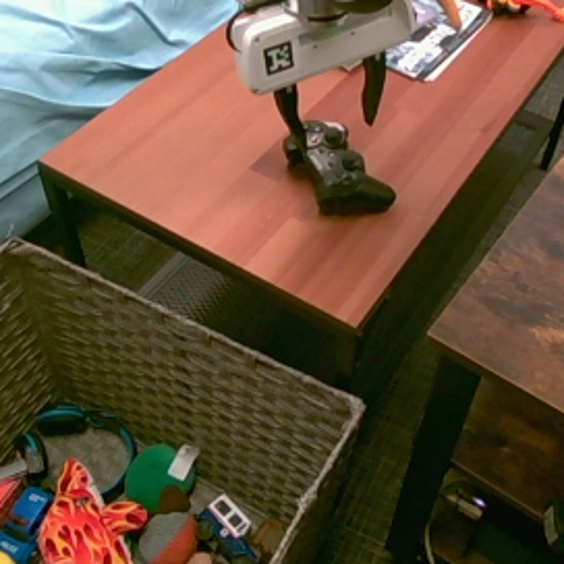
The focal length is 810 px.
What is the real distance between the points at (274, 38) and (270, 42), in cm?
0.6
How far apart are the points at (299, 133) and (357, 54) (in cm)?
10.8
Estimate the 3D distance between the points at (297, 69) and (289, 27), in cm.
4.9
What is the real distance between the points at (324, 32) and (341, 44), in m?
0.025
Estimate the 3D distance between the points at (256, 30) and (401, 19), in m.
0.168
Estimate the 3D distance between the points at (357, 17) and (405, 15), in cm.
5.7
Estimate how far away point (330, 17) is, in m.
0.810
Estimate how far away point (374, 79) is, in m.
0.908
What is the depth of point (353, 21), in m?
0.843
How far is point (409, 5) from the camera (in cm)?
85.7
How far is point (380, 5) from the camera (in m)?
0.668
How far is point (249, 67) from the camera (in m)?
0.809
